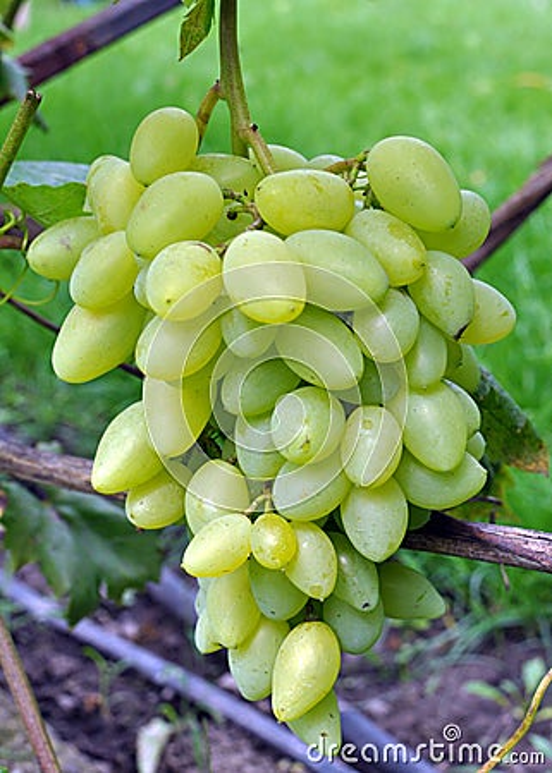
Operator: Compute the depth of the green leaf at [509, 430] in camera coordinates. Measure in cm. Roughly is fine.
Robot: About 58 centimetres.
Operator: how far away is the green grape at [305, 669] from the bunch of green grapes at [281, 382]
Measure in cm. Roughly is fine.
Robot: About 9 centimetres.
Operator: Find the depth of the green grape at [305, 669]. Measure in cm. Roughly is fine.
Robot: About 48 centimetres.
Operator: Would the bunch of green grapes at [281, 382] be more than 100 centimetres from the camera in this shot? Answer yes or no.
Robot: No.
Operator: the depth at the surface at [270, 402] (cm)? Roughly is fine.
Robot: About 48 centimetres.
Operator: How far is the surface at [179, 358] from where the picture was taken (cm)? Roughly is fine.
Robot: About 47 centimetres.
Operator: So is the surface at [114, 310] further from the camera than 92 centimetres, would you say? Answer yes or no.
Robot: No.
